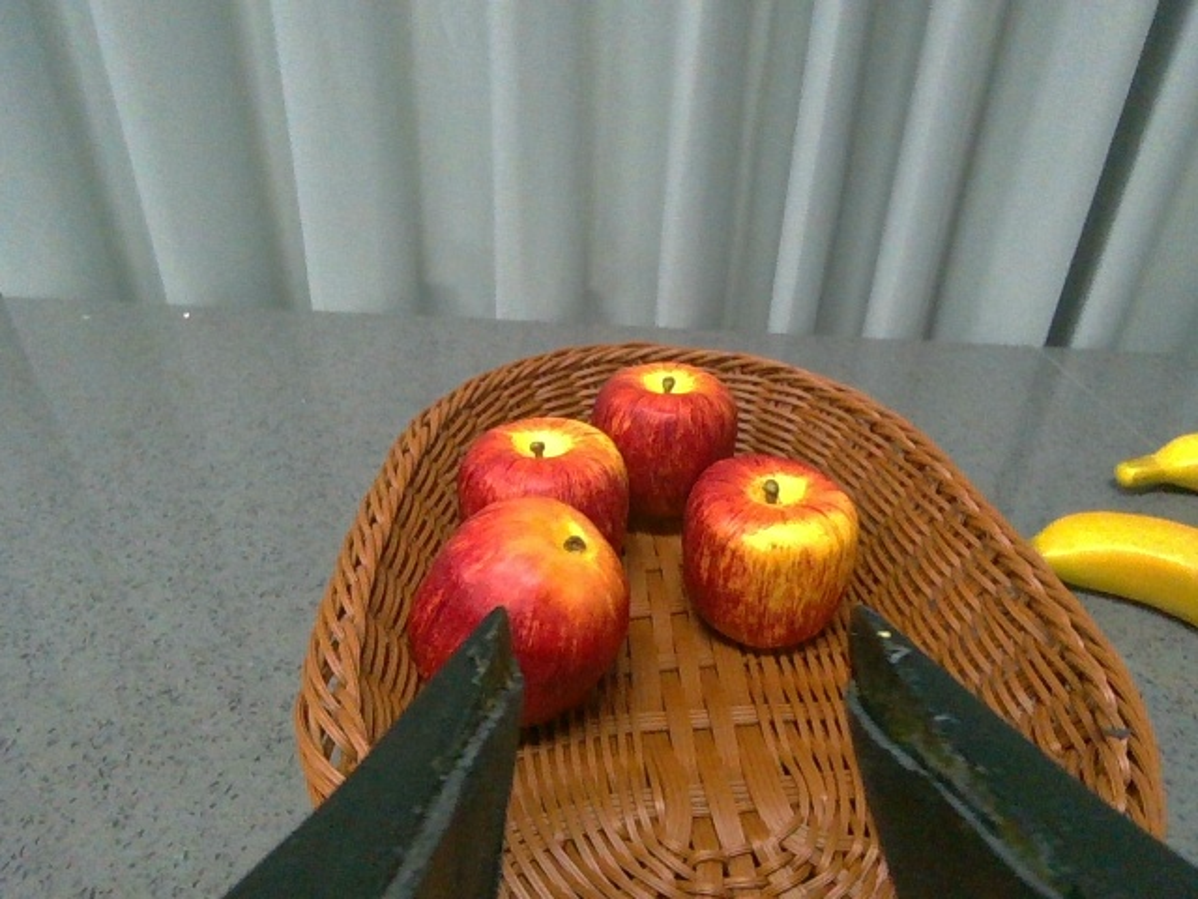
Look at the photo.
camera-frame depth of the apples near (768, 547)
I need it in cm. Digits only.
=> 27.0
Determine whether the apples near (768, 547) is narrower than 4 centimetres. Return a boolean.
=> False
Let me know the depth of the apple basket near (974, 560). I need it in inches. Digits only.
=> 11.1
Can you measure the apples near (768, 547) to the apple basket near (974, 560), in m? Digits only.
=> 0.082
